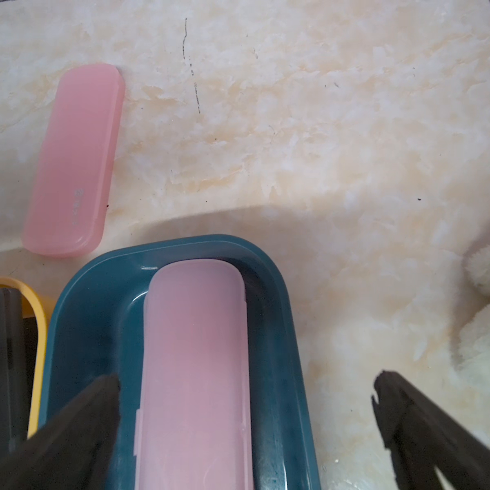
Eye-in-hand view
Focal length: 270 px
Query: find the forward offset of the pink case at (66, 217) from the fingertips along the tool axis
A) 1049 millimeters
B) 599 millimeters
C) 195 millimeters
D) 342 millimeters
Result: C)
Query: Relative to my fingertips, how far to the side is the pink case at (66, 217)?
A) right 186 millimeters
B) left 186 millimeters
Result: B)
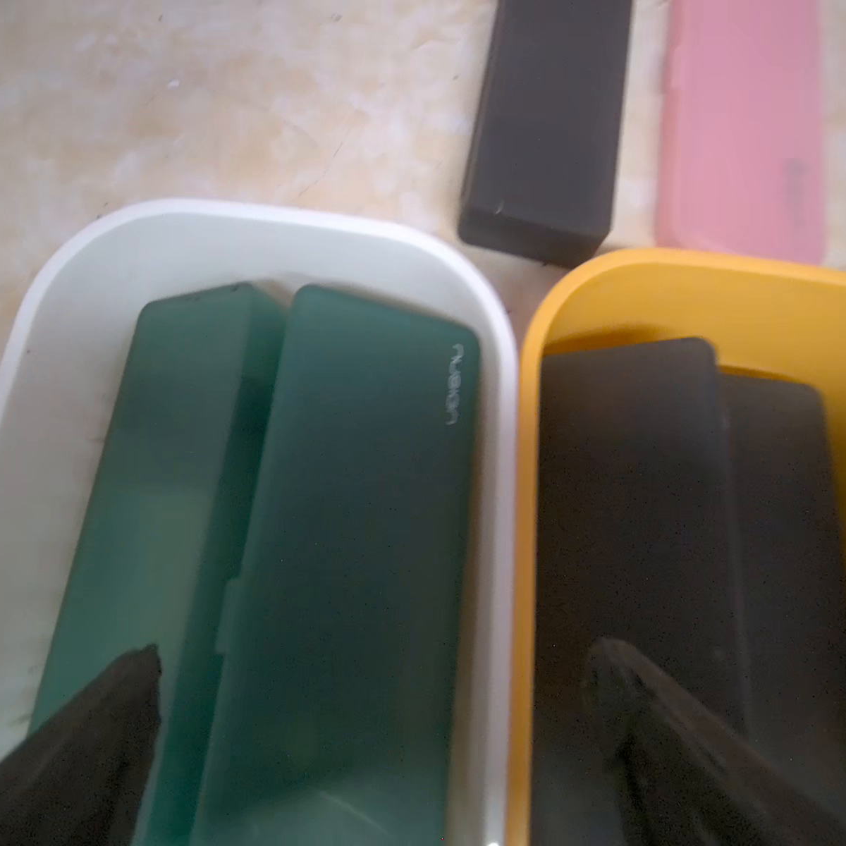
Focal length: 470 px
Query: find the forward offset of the green case at (339, 627) from the fingertips along the tool axis
A) 249 millimeters
B) 132 millimeters
C) 70 millimeters
D) 37 millimeters
Result: D)
Query: Relative to my fingertips, how far to the side is the green case at (339, 627) in millimeters?
Result: left 14 millimeters
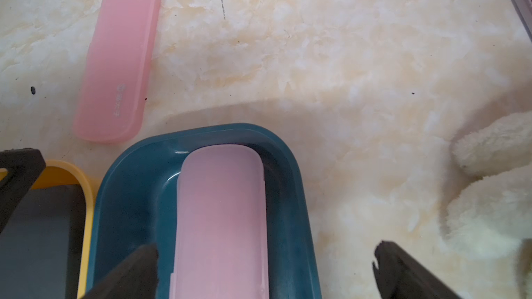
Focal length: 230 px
Query: find the forward offset of the pink case at (218, 286) from the fingertips along the tool axis
A) 25 millimeters
B) 261 millimeters
C) 120 millimeters
D) 55 millimeters
Result: D)
Query: Relative to my fingertips, how far to the side is the pink case at (218, 286)?
A) left 42 millimeters
B) right 42 millimeters
Result: A)
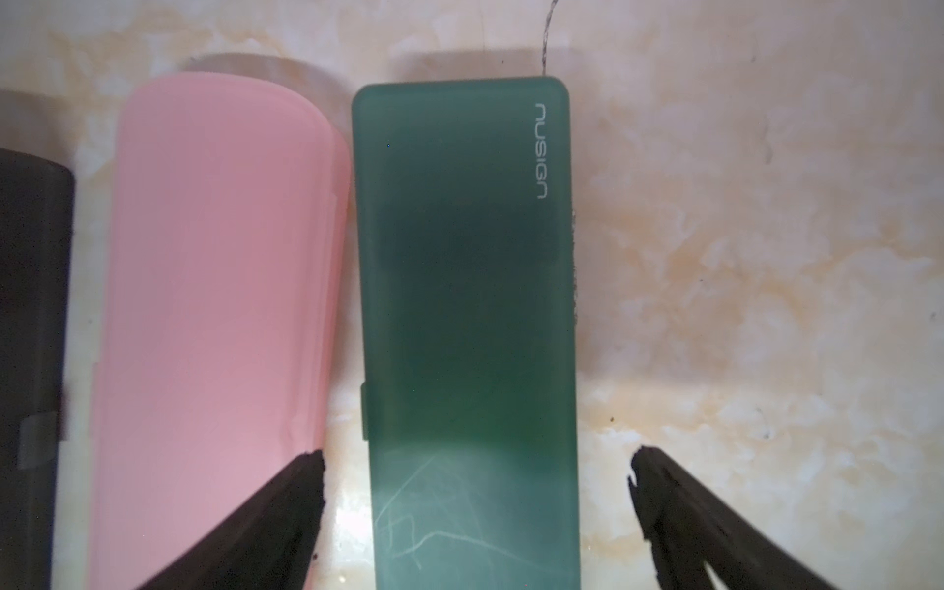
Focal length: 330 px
Query: find the forward offset of the pink case at (234, 161) from the fingertips along the tool axis
A) 60 millimeters
B) 34 millimeters
Result: A)
Query: Relative to my fingertips, how far to the side is the green case at (460, 148) in millimeters?
Result: left 10 millimeters
